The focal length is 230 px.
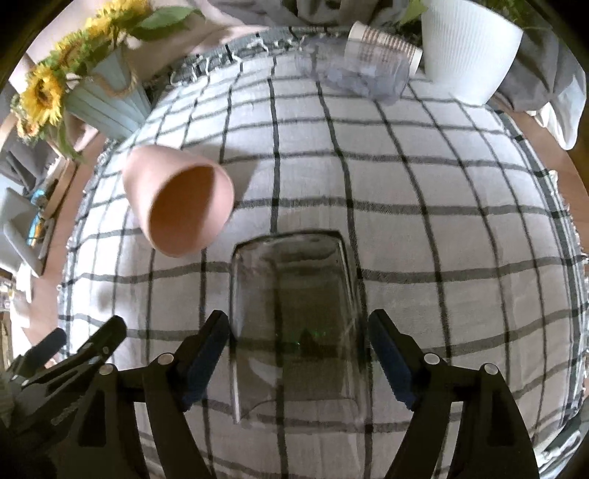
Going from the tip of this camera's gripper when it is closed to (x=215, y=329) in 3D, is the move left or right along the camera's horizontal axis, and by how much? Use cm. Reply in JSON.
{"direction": "left", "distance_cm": 3.8}

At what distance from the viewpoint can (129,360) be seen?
0.378ft

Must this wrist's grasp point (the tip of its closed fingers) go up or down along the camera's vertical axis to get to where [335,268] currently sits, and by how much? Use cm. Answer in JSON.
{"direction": "up", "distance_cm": 2.5}

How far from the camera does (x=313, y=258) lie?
0.12m

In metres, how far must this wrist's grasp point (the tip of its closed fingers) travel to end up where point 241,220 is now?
0.07

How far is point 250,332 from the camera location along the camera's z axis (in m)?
0.11

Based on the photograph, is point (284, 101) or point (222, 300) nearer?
point (222, 300)

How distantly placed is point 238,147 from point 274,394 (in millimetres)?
177

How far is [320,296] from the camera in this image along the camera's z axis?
0.12 m

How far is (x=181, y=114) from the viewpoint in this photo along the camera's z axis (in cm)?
19.5

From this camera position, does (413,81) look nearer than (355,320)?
No

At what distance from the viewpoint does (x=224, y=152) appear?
0.17 metres

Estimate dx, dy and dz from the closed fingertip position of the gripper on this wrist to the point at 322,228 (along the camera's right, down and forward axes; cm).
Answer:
(1.6, -4.8, 1.1)

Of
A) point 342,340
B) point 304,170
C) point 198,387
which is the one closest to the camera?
point 198,387

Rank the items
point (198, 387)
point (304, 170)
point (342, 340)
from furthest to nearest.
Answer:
point (304, 170)
point (342, 340)
point (198, 387)

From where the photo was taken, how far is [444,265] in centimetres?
12.2

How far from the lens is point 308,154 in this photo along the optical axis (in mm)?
161

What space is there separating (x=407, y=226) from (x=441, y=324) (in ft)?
0.22

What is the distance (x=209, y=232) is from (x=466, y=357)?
18.8 centimetres

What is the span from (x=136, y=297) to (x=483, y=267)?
0.25 m

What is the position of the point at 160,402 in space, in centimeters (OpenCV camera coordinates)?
(-4.1, 4.7, 4.7)

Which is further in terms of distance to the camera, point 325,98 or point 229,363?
point 325,98

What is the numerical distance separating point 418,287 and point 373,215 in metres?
0.06

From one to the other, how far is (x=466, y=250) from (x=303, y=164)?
13.4 cm

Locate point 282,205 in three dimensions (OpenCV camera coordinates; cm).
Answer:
(-0.8, -2.8, 14.8)

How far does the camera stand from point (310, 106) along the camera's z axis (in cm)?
18.2

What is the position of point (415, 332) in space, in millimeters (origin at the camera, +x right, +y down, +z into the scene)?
(70, 50, 112)
